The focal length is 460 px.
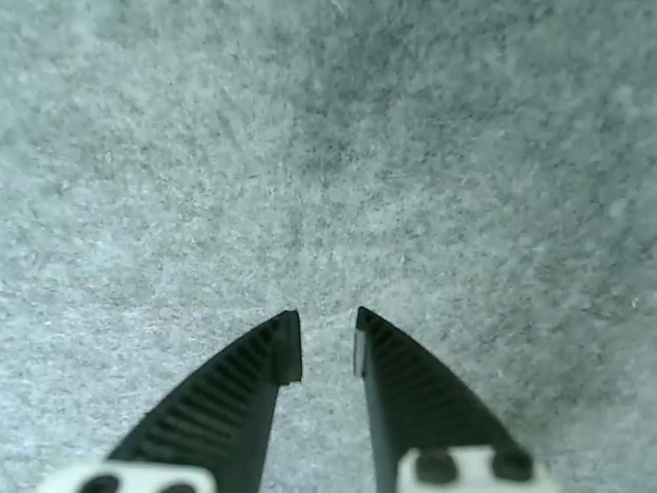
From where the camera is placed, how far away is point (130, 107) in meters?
0.138

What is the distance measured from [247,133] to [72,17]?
5.5 centimetres

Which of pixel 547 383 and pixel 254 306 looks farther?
pixel 547 383

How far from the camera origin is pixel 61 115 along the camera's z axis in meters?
0.138

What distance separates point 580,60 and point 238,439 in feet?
0.462

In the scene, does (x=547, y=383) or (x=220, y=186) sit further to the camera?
(x=547, y=383)

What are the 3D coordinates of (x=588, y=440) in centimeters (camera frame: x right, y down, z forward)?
(13.5, 9.9, 24.0)

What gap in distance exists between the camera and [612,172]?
160 millimetres

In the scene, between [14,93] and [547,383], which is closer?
[14,93]

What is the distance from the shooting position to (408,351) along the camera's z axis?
108 millimetres

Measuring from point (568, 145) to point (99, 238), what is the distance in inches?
6.33

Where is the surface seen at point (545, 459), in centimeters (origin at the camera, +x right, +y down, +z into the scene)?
(11.6, 11.2, 24.6)

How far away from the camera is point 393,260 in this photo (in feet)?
0.564

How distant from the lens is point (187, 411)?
0.289 ft

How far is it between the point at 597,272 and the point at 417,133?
9.7 centimetres

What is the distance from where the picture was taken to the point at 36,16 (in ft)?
0.406

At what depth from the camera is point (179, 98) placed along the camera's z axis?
137 millimetres

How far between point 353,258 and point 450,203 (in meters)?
0.039

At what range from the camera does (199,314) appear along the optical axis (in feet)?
0.588

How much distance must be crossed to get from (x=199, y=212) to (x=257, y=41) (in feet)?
0.189

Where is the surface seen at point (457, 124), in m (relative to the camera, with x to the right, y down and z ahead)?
(0.041, -0.039, 0.147)

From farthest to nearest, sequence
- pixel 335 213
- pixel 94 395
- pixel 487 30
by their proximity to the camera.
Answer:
pixel 94 395 → pixel 335 213 → pixel 487 30

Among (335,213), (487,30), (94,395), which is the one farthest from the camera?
(94,395)
